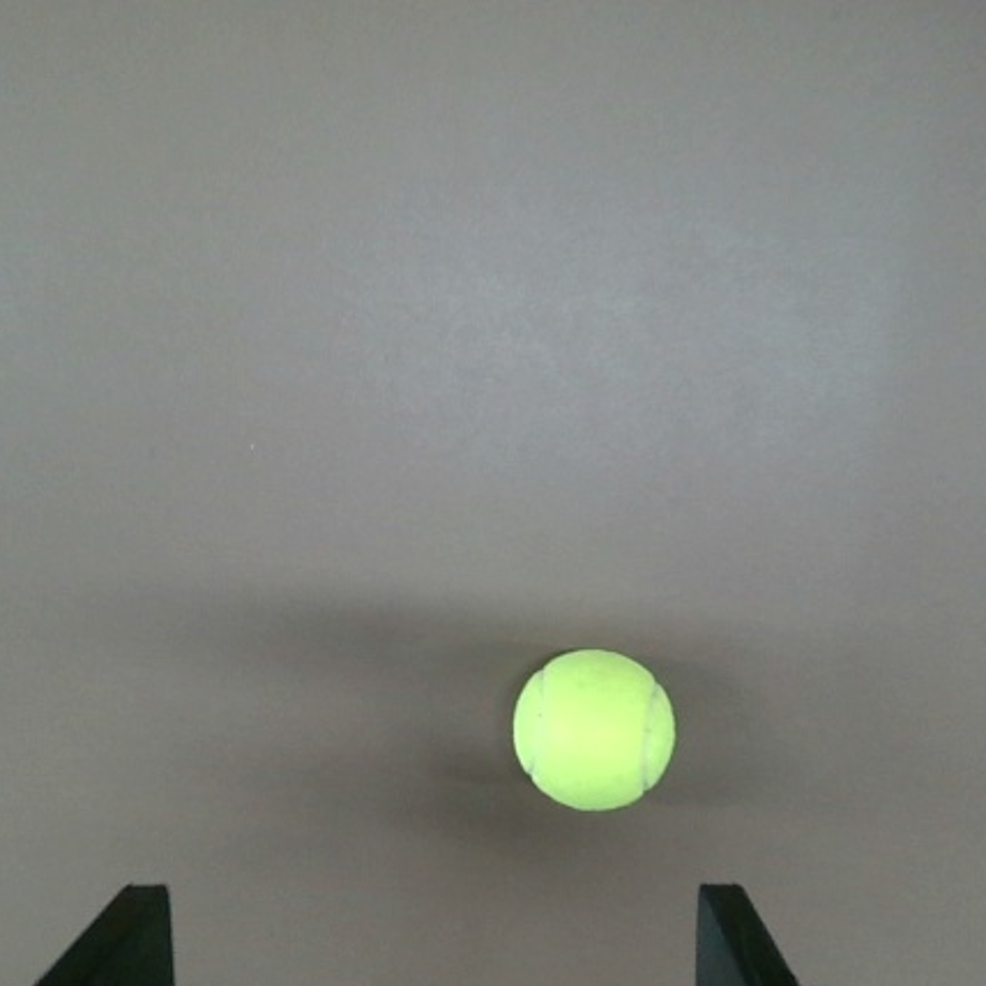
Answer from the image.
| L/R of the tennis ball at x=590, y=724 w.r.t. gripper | right |
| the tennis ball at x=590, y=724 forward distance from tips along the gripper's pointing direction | 0.187 m |
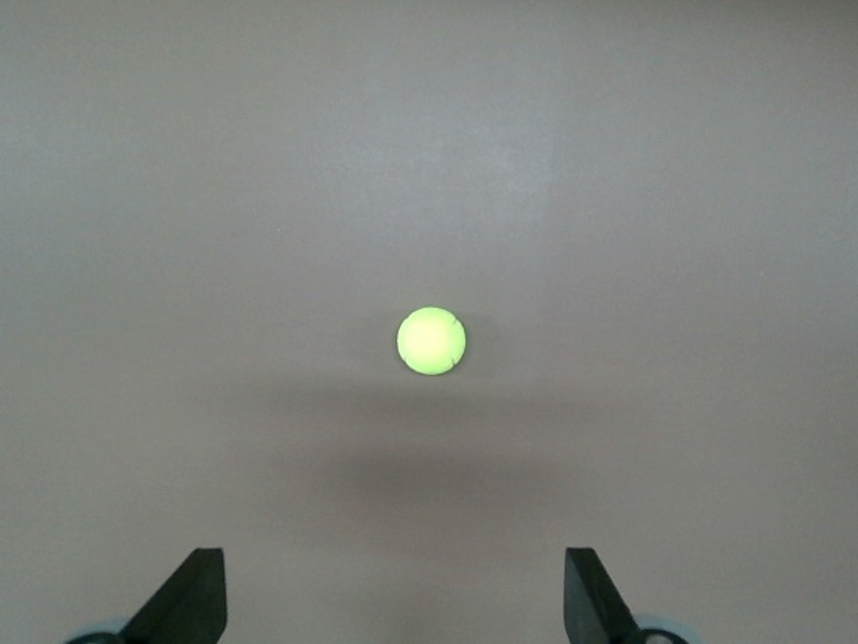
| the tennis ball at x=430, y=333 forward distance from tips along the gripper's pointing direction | 0.384 m |
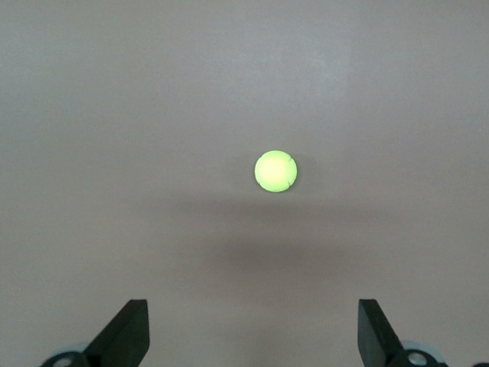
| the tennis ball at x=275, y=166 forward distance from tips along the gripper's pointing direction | 0.384 m |
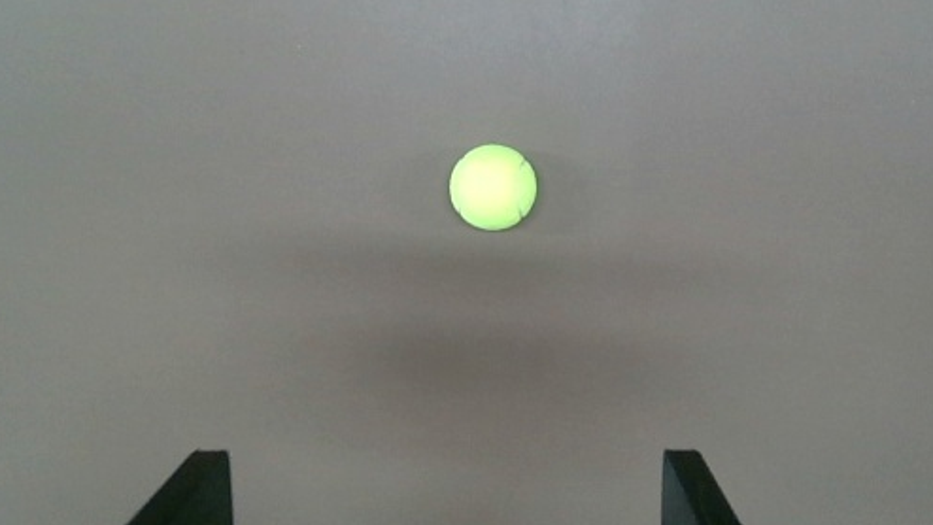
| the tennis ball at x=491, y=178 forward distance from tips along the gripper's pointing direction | 0.384 m |
